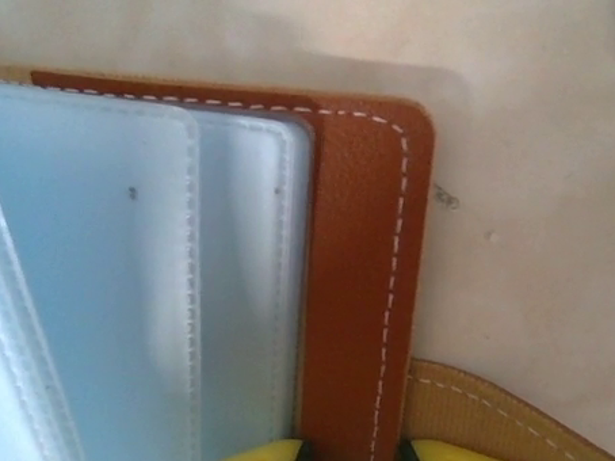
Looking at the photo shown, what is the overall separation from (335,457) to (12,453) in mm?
67

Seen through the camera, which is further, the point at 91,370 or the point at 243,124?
the point at 91,370

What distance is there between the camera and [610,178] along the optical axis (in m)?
0.071

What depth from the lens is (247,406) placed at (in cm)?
9.0

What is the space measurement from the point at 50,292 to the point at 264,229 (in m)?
0.041

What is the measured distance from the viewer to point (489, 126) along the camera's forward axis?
0.243 feet

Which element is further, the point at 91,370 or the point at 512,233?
the point at 91,370

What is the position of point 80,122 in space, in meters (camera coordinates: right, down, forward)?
(-0.033, -0.016, 0.083)

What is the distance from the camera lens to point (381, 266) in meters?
0.078

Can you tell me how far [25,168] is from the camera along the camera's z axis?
8.7 centimetres

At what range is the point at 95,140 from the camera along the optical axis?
83 mm

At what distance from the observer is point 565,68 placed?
7.0 cm

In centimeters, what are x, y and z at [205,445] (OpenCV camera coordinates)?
(-1.8, 3.9, 9.5)

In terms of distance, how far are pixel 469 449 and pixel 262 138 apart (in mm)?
58

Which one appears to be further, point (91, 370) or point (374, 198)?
point (91, 370)

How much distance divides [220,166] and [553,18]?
0.162 feet

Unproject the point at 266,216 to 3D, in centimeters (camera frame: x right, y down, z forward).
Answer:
(-0.6, -0.2, 7.9)

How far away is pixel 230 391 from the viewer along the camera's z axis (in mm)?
90

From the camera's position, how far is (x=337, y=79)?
0.078m

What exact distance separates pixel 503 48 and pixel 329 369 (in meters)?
0.054
